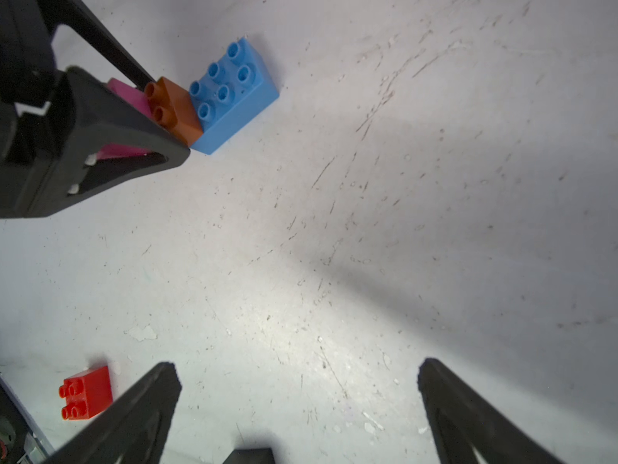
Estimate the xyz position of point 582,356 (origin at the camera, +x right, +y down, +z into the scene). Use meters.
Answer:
(0.109, 0.046, 0.112)

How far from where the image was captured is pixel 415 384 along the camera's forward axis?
13.4 centimetres

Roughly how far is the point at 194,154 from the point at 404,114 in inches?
5.60

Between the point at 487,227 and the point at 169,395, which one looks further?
the point at 487,227

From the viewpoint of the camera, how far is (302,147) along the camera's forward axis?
15.5 centimetres

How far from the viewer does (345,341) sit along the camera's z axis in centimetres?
14.6

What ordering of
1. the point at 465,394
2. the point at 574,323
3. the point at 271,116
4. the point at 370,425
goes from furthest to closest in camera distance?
the point at 271,116 > the point at 370,425 > the point at 574,323 > the point at 465,394

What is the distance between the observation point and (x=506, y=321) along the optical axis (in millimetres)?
120

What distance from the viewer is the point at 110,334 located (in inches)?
8.73

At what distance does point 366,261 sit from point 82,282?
0.269 m

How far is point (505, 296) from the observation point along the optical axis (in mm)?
120

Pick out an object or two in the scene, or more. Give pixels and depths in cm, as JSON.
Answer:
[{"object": "worktop", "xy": [290, 321], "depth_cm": 15.8}]

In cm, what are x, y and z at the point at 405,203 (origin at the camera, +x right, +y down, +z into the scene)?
(4.9, -1.4, 13.5)

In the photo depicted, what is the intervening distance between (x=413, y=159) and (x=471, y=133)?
2.6 cm

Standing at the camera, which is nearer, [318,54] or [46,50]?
[46,50]

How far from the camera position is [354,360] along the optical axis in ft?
0.474

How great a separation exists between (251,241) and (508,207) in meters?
0.135

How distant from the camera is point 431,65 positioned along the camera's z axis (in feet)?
0.428
